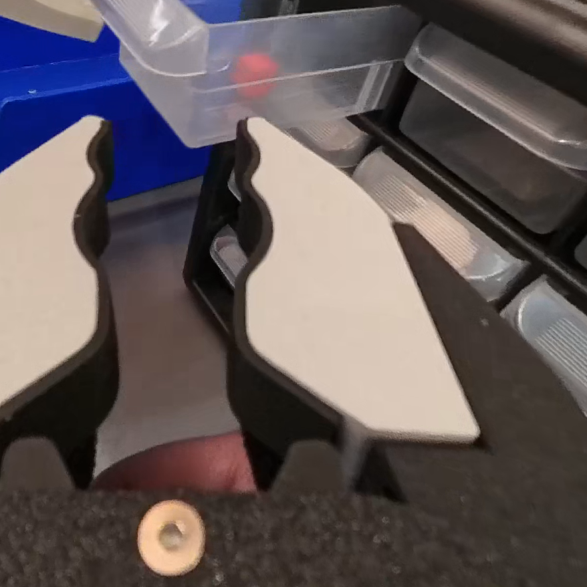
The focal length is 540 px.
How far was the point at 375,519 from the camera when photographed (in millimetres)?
60

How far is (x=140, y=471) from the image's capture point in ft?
0.771

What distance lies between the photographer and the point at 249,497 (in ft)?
0.192

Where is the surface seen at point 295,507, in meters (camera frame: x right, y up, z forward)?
(-0.001, -0.019, 0.059)

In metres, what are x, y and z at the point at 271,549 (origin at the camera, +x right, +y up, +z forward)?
(-0.003, -0.022, 0.056)

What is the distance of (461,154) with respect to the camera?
6.57 inches

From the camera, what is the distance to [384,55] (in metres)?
0.153

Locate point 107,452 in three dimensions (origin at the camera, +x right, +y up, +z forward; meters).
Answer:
(-0.085, -0.068, 0.250)

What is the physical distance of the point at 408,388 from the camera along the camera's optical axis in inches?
2.98

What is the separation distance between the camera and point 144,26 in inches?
4.28

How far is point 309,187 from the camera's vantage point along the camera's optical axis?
102 mm

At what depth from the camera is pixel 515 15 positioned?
127mm
